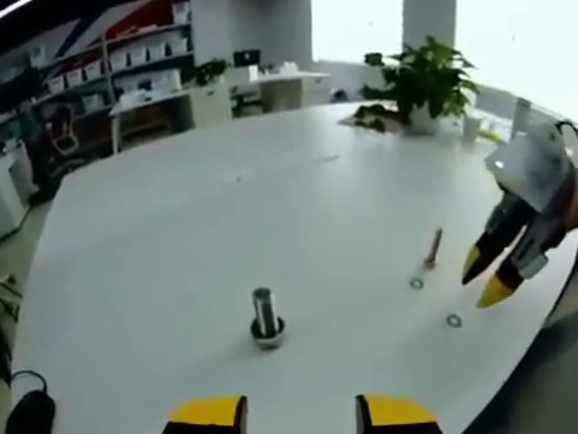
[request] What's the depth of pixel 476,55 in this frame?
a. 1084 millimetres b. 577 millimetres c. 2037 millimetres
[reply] c.
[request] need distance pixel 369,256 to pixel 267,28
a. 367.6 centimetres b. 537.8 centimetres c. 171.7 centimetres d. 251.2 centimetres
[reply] b.
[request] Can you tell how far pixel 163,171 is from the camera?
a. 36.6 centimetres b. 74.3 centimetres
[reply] b.
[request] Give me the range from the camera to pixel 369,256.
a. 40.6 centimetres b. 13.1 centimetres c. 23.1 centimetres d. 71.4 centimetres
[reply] a.
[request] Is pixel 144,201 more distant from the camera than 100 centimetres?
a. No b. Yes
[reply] a.
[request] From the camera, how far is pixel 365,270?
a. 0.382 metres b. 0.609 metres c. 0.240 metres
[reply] a.
